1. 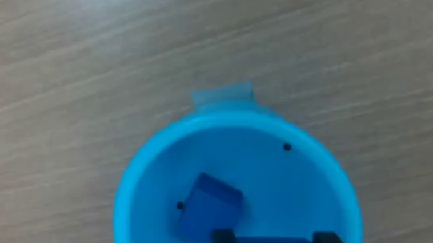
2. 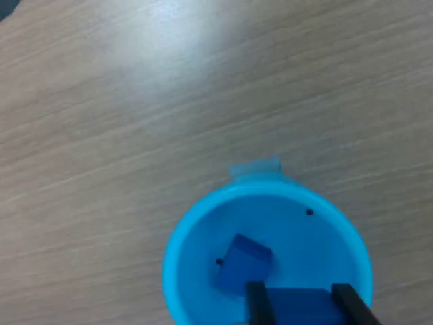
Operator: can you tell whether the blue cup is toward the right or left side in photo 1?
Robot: right
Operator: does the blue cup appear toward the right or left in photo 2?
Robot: right
